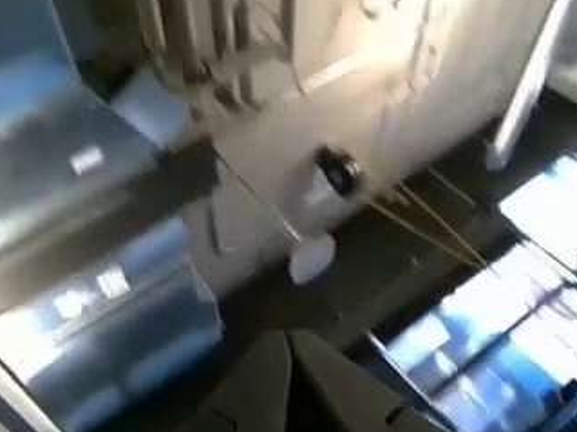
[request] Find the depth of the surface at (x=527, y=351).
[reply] about 3.042 m
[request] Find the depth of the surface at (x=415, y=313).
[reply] about 3.138 m
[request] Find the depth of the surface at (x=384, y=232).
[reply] about 3.419 m
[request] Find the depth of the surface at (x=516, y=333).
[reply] about 3.089 m
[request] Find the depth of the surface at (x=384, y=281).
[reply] about 3.241 m
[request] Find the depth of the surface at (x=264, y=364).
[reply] about 0.088 m
